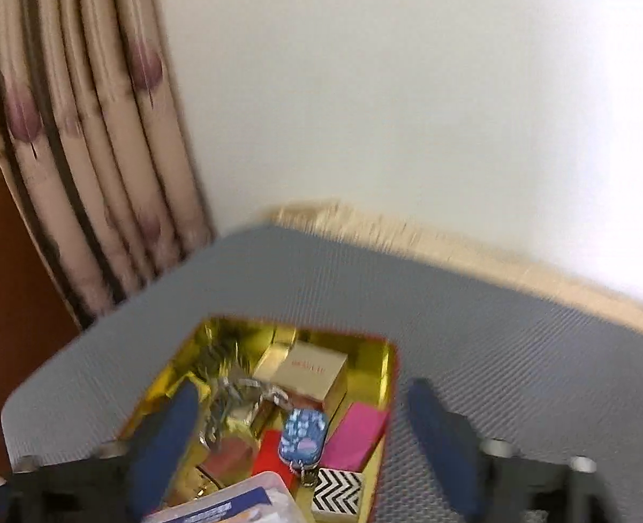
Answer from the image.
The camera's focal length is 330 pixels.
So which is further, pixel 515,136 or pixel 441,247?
pixel 441,247
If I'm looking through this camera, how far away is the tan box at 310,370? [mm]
roughly 237 millimeters
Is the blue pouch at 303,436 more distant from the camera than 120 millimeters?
yes
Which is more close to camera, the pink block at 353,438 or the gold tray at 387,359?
the pink block
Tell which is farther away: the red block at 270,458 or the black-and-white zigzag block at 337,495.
the red block
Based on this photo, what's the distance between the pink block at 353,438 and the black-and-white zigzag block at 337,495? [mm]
roughly 56 millimeters
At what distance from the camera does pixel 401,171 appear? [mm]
roughly 467 millimeters
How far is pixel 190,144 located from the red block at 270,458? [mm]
roughly 719 millimeters
